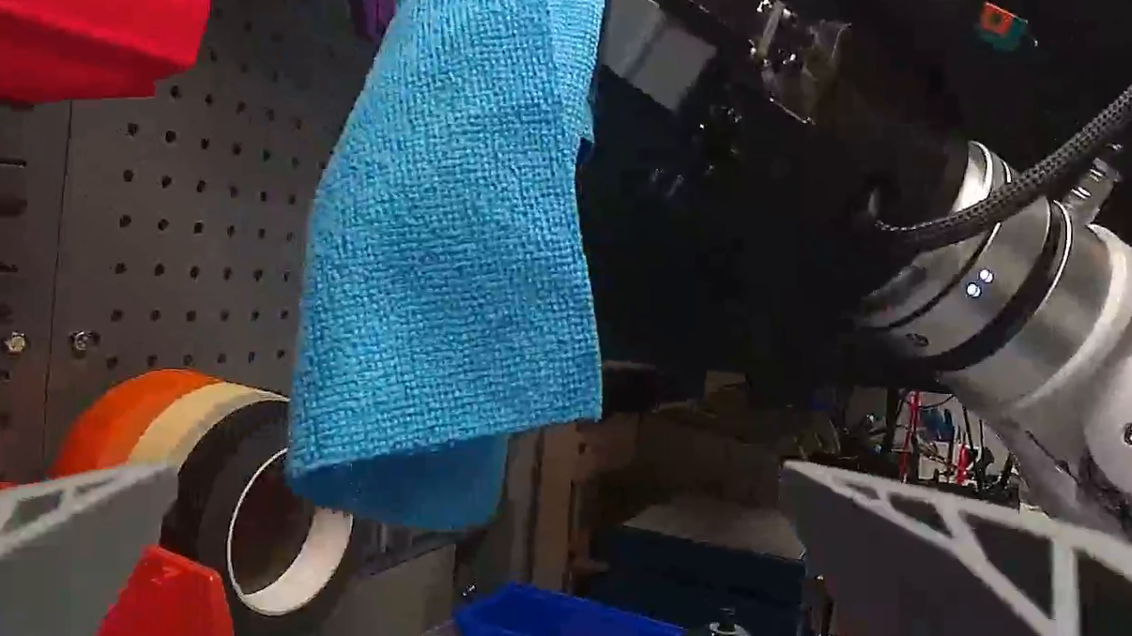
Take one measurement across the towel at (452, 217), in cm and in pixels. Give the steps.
True size ≈ 6.6 cm
Opposite edges: (312, 208), (577, 226)
Apparent size = √((577 − 312)² + (226 − 208)²) = 266 px
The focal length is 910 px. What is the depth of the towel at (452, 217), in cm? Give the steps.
Distance from the camera = focal length × true size ÷ apparent size = 910 × 6.6 ÷ 266 = 22.6 cm
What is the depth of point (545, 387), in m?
0.215
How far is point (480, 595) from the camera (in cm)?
83.4
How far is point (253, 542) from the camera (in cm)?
44.9
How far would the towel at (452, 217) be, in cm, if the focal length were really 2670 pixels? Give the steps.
Distance from the camera = focal length × true size ÷ apparent size = 2670 × 6.6 ÷ 266 = 66.2 cm
